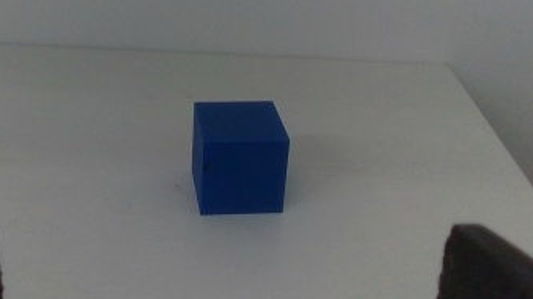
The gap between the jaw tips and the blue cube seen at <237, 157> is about 29.7 cm.
